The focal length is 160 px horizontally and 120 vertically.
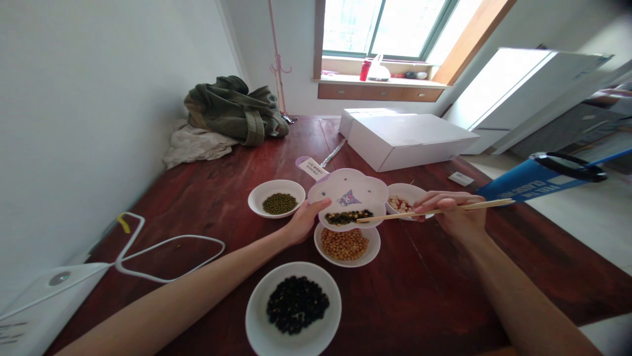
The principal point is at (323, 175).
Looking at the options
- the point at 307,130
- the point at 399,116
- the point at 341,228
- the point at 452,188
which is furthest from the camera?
the point at 307,130

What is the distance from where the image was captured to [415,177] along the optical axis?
49.9 centimetres

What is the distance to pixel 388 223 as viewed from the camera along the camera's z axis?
36.0cm

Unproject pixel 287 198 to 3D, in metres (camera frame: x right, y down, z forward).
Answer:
(-0.089, 0.075, 0.383)

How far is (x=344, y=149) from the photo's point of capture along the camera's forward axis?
1.937 ft

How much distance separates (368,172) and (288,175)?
0.25 m

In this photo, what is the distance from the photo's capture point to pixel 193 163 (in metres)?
0.47

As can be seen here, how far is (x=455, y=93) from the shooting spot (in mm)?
1793

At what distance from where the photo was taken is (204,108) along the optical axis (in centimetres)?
49.8

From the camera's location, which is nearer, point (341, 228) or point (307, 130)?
point (341, 228)

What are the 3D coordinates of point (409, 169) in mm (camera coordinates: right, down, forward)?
(290, -25, 529)

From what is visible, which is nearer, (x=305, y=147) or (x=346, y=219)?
(x=346, y=219)

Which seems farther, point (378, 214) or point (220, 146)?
point (220, 146)

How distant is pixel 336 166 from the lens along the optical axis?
1.667 ft

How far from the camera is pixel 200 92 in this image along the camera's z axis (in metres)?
0.48

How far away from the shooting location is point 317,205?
0.833 feet

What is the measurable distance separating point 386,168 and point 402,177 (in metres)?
0.07

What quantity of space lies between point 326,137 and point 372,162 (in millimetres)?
260

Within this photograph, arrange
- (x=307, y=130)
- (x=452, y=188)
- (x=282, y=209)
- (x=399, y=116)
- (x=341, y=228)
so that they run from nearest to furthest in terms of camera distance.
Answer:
(x=341, y=228), (x=282, y=209), (x=452, y=188), (x=399, y=116), (x=307, y=130)

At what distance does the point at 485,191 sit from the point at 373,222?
0.41m

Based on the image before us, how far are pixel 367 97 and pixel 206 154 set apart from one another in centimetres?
184.9

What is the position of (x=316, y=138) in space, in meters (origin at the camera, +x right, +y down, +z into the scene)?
(-0.031, -0.198, 0.640)

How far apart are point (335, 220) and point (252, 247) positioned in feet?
0.49
